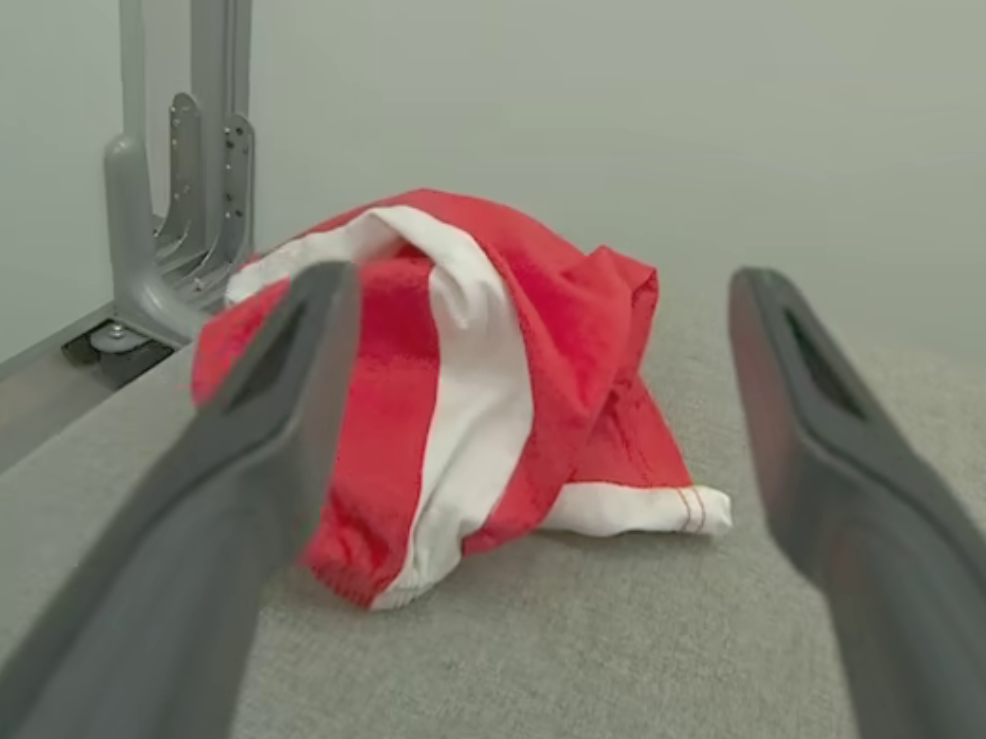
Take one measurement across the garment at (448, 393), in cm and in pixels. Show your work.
True span ≈ 11.2 cm
Edges: (403, 195), (484, 552)
Span in pixels = √((484 - 403)² + (552 - 195)²) = 366 px
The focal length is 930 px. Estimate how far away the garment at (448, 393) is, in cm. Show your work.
Distance from the camera = focal length · true span / span in pixels = 930 · 11.2 / 366 = 28.5 cm
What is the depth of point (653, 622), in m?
0.284
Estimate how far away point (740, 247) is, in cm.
79.4
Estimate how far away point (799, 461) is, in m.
0.083
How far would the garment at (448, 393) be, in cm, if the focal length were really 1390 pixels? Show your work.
Distance from the camera = focal length · true span / span in pixels = 1390 · 11.2 / 366 = 42.5 cm
